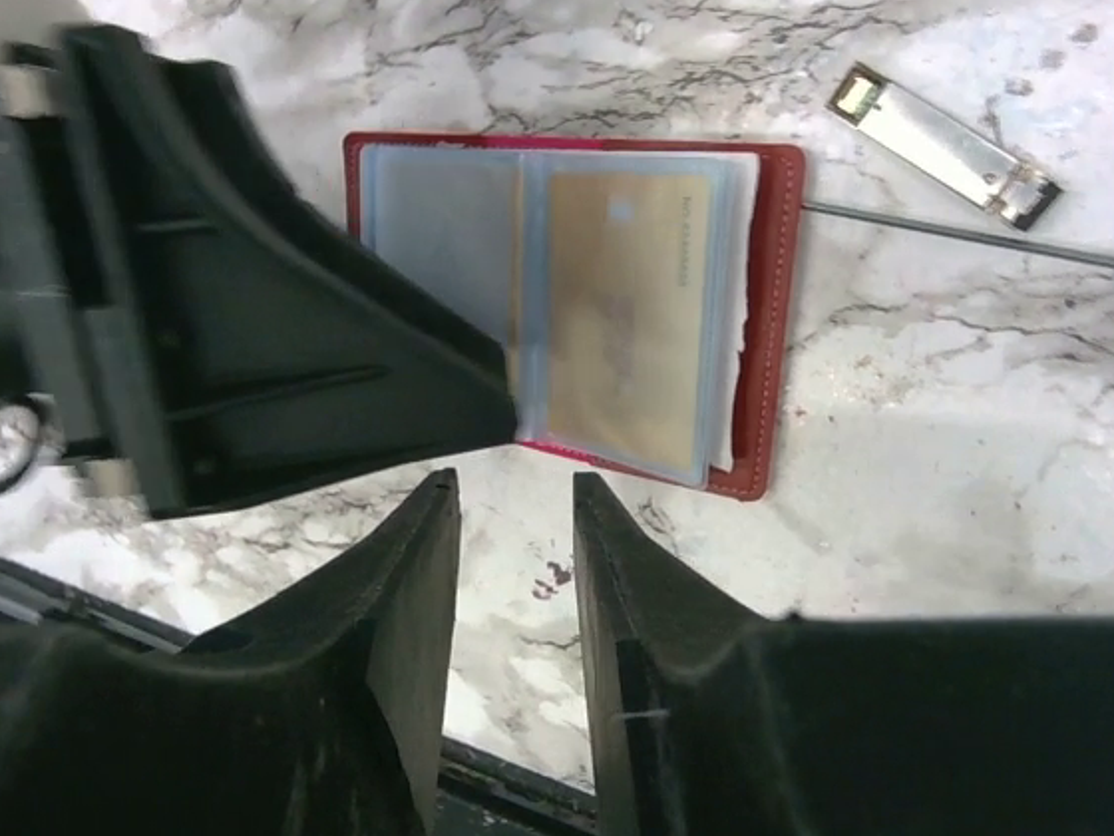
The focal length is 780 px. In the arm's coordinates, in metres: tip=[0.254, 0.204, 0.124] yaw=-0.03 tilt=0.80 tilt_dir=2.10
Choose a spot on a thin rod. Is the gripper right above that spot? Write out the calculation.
Thin rod: pixel (997, 241)
Spot straight below the gripper: (684, 388)
Gap right in the picture: about 0.078 m
Gap up in the picture: about 0.042 m
Picture right, in the arm's axes = (cos(yaw), sin(yaw)) = (cos(-0.03), sin(-0.03)) = (1.000, -0.030)
Picture up, in the arm's axes = (-sin(yaw), cos(yaw)) = (0.030, 1.000)
Move = gap right * picture right + gap up * picture up = 0.078 * (1.000, -0.030) + 0.042 * (0.030, 1.000) = (0.079, 0.040) m
Goal = tip + move = (0.254, 0.204) + (0.079, 0.040) = (0.333, 0.244) m
Distance to move = sqrt(0.079^2 + 0.040^2) = 0.089 m
Lined up (within 0.02 m)? 0.089 >= 0.02, so no
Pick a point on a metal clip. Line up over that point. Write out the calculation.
Metal clip: pixel (941, 148)
Spot straight below the gripper: (684, 388)
Gap right in the picture: about 0.064 m
Gap up in the picture: about 0.065 m
Picture right, in the arm's axes = (cos(yaw), sin(yaw)) = (cos(-0.03), sin(-0.03)) = (1.000, -0.030)
Picture up, in the arm's axes = (-sin(yaw), cos(yaw)) = (0.030, 1.000)
Move = gap right * picture right + gap up * picture up = 0.064 * (1.000, -0.030) + 0.065 * (0.030, 1.000) = (0.066, 0.063) m
Goal = tip + move = (0.254, 0.204) + (0.066, 0.063) = (0.320, 0.267) m
Distance to move = sqrt(0.066^2 + 0.063^2) = 0.091 m
Lined up to begin with (within 0.02 m)? 0.091 >= 0.02, so no
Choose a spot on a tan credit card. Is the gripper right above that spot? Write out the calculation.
Tan credit card: pixel (627, 313)
Spot straight below the gripper: (684, 388)
Gap right in the picture: about -0.018 m
Gap up in the picture: about 0.021 m
Picture right, in the arm's axes = (cos(yaw), sin(yaw)) = (cos(-0.03), sin(-0.03)) = (1.000, -0.030)
Picture up, in the arm's axes = (-sin(yaw), cos(yaw)) = (0.030, 1.000)
Move = gap right * picture right + gap up * picture up = -0.018 * (1.000, -0.030) + 0.021 * (0.030, 1.000) = (-0.017, 0.022) m
Goal = tip + move = (0.254, 0.204) + (-0.017, 0.022) = (0.237, 0.226) m
Distance to move = sqrt((-0.017)^2 + 0.022^2) = 0.028 m
Lined up (within 0.02 m)? 0.028 >= 0.02, so no
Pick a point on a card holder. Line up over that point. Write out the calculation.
Card holder: pixel (770, 331)
Spot straight below the gripper: (684, 388)
Gap right in the picture: about 0.023 m
Gap up in the picture: about 0.018 m
Picture right, in the arm's axes = (cos(yaw), sin(yaw)) = (cos(-0.03), sin(-0.03)) = (1.000, -0.030)
Picture up, in the arm's axes = (-sin(yaw), cos(yaw)) = (0.030, 1.000)
Move = gap right * picture right + gap up * picture up = 0.023 * (1.000, -0.030) + 0.018 * (0.030, 1.000) = (0.024, 0.017) m
Goal = tip + move = (0.254, 0.204) + (0.024, 0.017) = (0.278, 0.221) m
Distance to move = sqrt(0.024^2 + 0.017^2) = 0.029 m
Lined up to begin with (within 0.02 m)? 0.029 >= 0.02, so no
